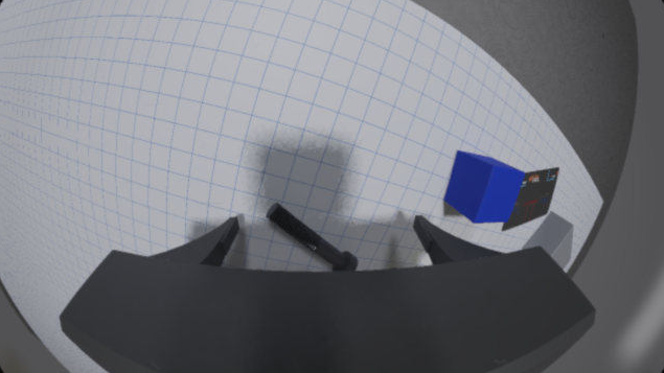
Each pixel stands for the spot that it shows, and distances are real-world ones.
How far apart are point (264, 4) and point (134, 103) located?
3.28 inches

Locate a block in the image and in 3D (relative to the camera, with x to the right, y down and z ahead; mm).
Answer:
(483, 188), at (79, 1, 105)

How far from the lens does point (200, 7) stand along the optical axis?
7.7 cm

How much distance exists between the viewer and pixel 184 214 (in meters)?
0.115

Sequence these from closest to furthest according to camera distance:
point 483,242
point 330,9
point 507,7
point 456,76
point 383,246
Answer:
1. point 330,9
2. point 456,76
3. point 383,246
4. point 483,242
5. point 507,7

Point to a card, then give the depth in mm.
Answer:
(533, 197), 161 mm

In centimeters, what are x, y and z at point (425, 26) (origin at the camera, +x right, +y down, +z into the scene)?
(5.0, -8.5, 9.8)

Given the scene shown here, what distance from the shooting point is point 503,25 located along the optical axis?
70.0 centimetres

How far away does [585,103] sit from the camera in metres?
0.955

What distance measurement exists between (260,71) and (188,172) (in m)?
0.063

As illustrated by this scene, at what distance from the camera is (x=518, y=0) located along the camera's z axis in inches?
25.50

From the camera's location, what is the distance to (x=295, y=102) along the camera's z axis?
0.105 m

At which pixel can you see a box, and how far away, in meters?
(554,238), 0.159 meters

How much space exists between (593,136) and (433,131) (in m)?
2.472

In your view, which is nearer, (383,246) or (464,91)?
(464,91)

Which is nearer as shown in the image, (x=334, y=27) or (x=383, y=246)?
(x=334, y=27)

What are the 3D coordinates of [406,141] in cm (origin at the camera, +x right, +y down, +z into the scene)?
(4.0, -2.4, 12.1)

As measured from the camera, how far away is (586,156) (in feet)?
3.771

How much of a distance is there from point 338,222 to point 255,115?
7.3 cm

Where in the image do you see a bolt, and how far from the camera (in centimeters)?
(312,239), 12.0 centimeters

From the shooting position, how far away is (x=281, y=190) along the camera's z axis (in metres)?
0.120
